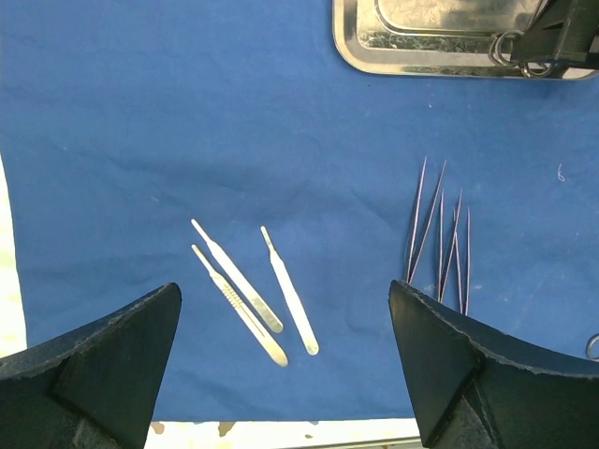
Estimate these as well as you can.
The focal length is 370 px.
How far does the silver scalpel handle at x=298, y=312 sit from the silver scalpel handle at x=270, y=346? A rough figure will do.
Just about 4 cm.
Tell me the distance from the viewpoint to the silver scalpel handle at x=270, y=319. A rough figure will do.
Maybe 33 cm.
